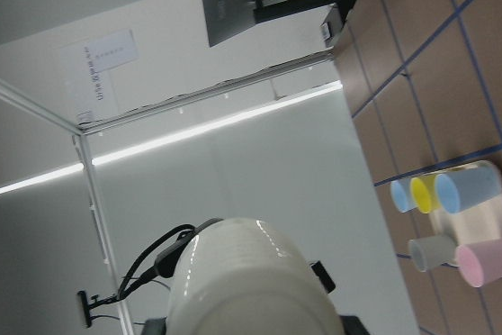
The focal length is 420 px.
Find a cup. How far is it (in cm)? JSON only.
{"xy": [481, 260], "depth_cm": 70.7}
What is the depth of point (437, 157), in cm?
91.1
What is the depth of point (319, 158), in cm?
257.9
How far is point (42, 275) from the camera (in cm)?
265.0
